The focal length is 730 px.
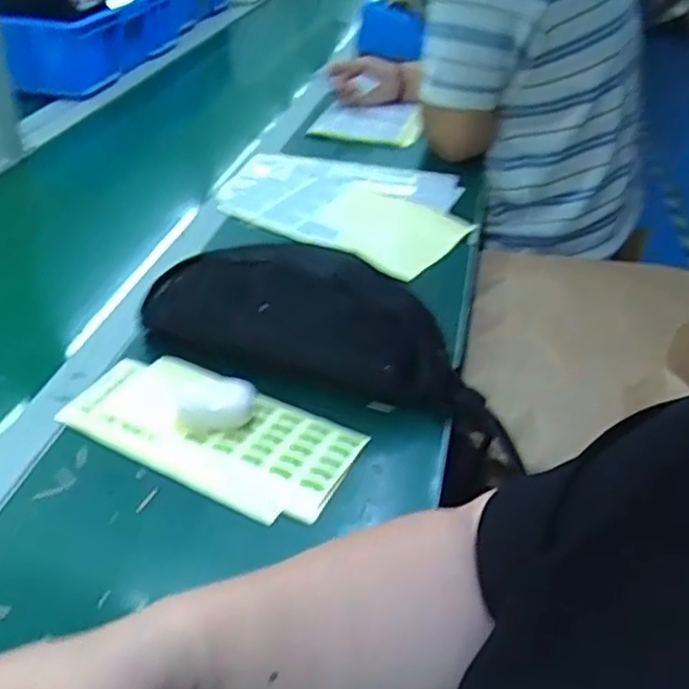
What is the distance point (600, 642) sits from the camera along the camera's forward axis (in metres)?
0.260

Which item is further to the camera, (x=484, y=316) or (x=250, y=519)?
(x=484, y=316)

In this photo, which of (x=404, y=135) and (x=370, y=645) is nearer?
(x=370, y=645)

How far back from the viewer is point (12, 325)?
56.01 inches

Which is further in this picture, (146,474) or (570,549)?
(146,474)

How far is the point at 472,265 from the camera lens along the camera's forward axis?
32.56 inches

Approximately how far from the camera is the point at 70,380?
2.066 ft

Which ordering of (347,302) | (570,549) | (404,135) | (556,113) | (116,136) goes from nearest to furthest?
1. (570,549)
2. (347,302)
3. (556,113)
4. (404,135)
5. (116,136)

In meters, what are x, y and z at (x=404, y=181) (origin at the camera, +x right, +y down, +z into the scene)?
(0.082, -0.222, 1.001)

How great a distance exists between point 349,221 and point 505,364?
12.25 inches

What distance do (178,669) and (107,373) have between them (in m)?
0.344

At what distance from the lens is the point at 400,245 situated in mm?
942

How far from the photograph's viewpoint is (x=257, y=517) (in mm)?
522

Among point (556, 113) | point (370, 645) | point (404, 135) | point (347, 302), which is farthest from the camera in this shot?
point (404, 135)

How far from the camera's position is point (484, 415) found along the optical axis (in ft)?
1.957

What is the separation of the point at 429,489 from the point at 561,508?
0.216m

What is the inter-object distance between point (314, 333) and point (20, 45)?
0.890 m

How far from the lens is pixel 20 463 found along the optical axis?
0.557m

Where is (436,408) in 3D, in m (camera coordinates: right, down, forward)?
(0.075, 0.053, 0.602)

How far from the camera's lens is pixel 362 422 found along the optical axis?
610 millimetres

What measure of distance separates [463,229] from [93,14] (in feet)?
2.663

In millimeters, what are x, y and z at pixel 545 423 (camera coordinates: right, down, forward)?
(177, 70, 646)

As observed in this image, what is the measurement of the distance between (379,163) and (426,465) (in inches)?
22.80
